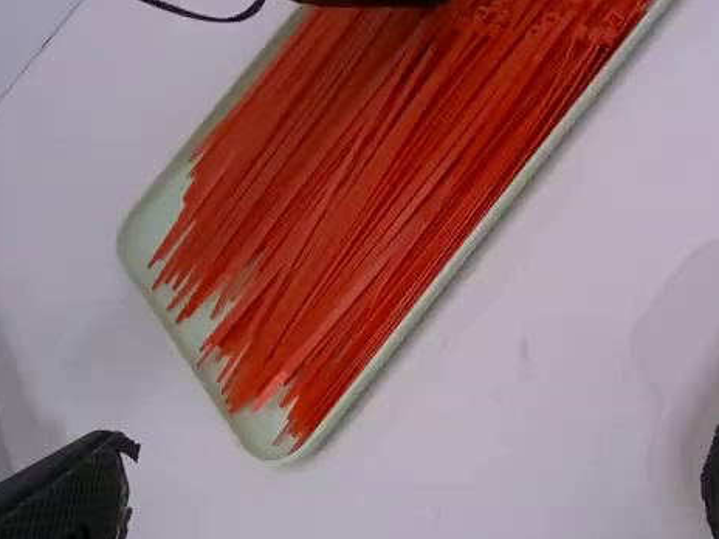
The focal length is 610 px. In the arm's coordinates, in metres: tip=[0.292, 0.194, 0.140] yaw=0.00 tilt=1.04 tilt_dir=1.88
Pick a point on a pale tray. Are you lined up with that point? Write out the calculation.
Pale tray: pixel (152, 223)
Going straight down, the gripper lands at: (634, 532)
Offset right in the picture ≈ -0.308 m
Offset up in the picture ≈ 0.217 m
Picture right, in the arm's axes = (cos(yaw), sin(yaw)) = (cos(0.00), sin(0.00)) = (1.000, 0.000)
Picture up, in the arm's axes = (-sin(yaw), cos(yaw)) = (0.000, 1.000)
Move = offset right * picture right + offset up * picture up = -0.308 * (1.000, 0.000) + 0.217 * (0.000, 1.000) = (-0.308, 0.217) m
New position = tip + move = (0.292, 0.194) + (-0.308, 0.217) = (-0.016, 0.411) m
Length of the move = sqrt((-0.308)^2 + 0.217^2) = 0.377 m
Lined up (within 0.02 m)? 0.377 >= 0.02, so no
